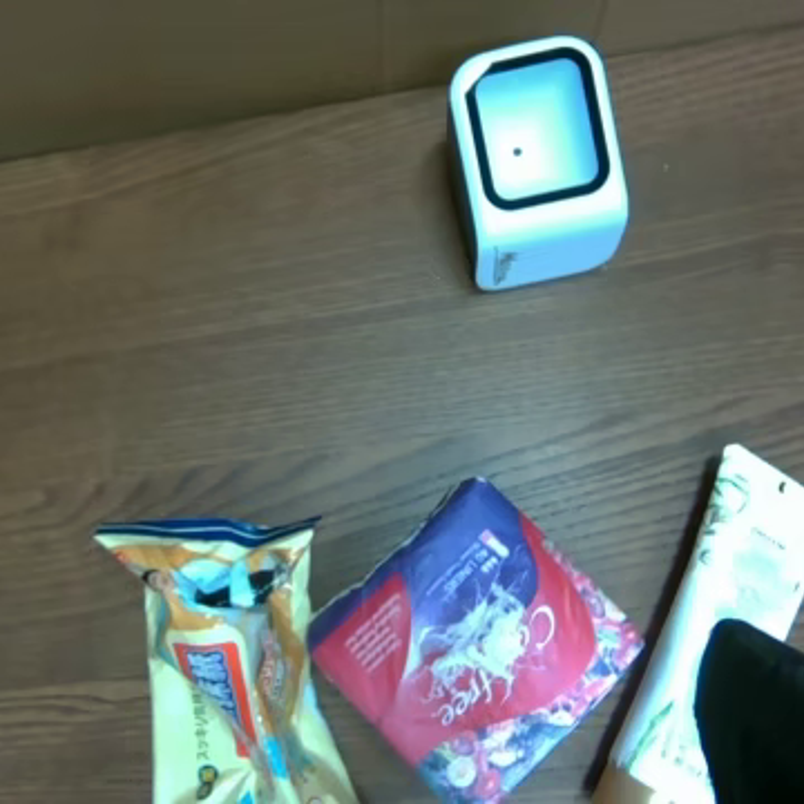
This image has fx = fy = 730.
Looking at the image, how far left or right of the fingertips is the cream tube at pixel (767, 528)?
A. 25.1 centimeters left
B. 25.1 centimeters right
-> B. 25.1 centimeters right
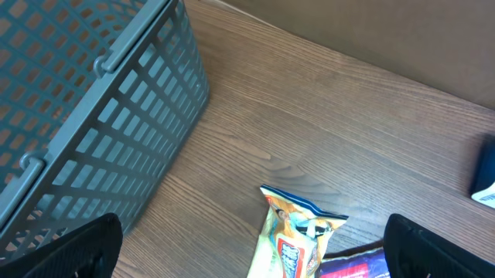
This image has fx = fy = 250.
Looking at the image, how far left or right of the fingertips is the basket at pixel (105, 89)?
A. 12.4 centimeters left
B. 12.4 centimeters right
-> A. 12.4 centimeters left
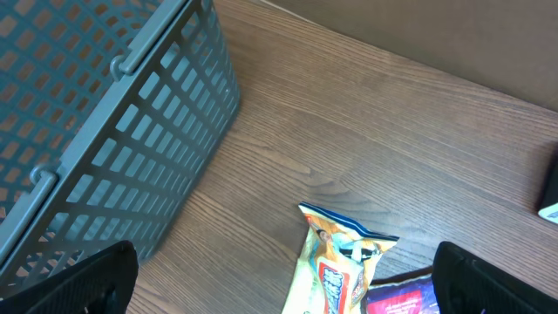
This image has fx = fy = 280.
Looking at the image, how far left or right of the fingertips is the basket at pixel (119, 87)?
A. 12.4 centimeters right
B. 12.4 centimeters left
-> B. 12.4 centimeters left
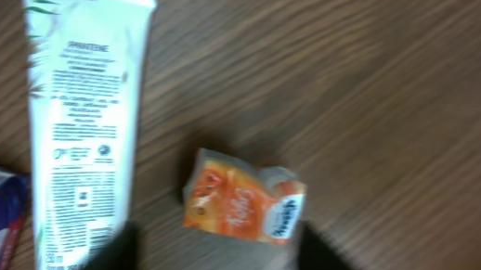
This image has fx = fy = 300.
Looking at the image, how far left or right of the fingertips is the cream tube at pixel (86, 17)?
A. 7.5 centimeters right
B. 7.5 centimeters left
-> B. 7.5 centimeters left
